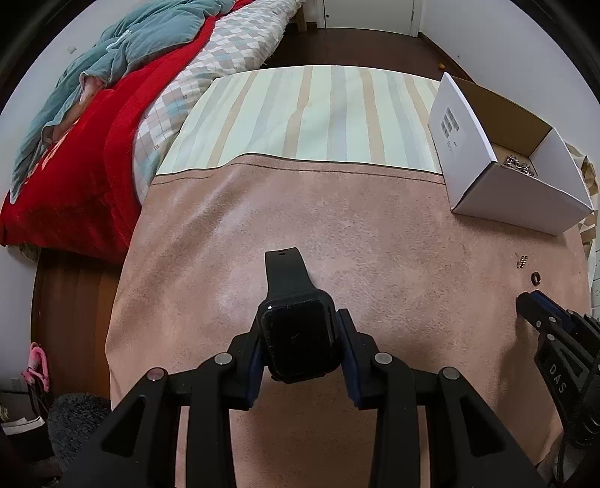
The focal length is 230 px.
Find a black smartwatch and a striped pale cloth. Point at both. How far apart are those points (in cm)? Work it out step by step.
Black smartwatch: pixel (294, 319), depth ≈ 8.9 cm
Striped pale cloth: pixel (342, 114), depth ≈ 20.4 cm
Difference in the image plane ≈ 17.7 cm
Depth difference = 20.4 - 8.9 = 11.5 cm
Total distance = √(difference in the image plane² + depth difference²) = √(17.7² + 11.5²) = 21.1 cm
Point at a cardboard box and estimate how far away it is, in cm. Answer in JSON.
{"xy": [478, 127], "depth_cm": 10.4}
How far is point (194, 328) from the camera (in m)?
0.150
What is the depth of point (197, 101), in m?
0.242
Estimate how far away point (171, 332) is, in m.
0.150
